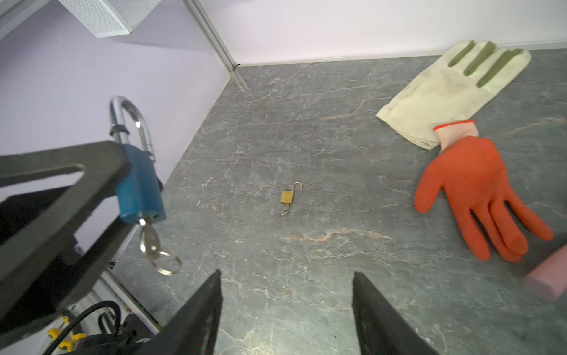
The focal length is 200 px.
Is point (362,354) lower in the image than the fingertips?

yes

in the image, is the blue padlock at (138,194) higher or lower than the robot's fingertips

higher

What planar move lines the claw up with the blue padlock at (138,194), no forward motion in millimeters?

73 to the left and 33 up

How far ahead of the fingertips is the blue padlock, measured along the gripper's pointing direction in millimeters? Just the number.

23

